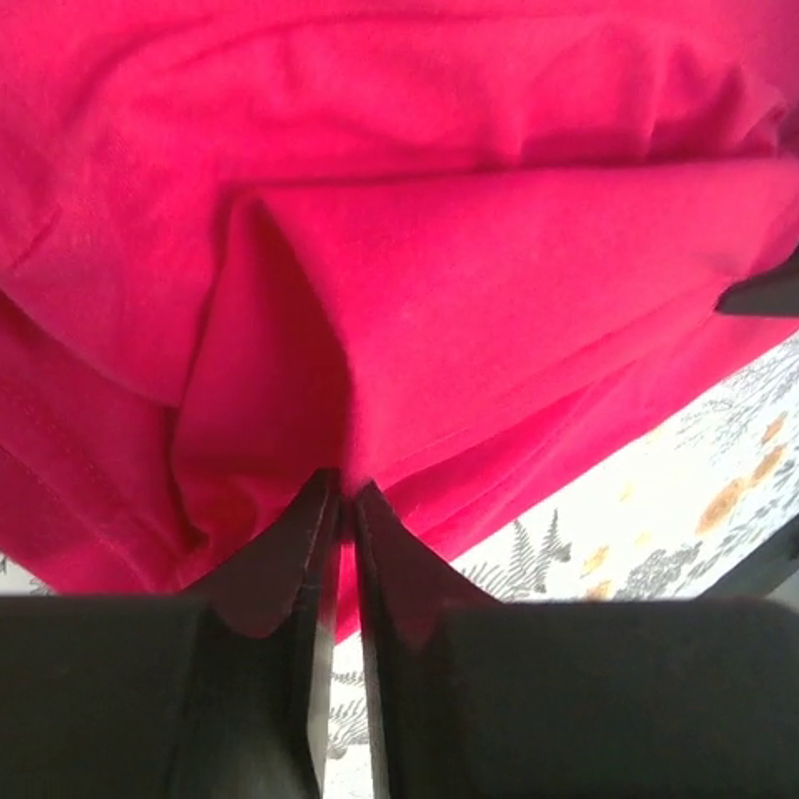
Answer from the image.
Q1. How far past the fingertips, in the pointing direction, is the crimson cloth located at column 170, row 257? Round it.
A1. 1cm.

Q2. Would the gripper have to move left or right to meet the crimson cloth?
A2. Left.

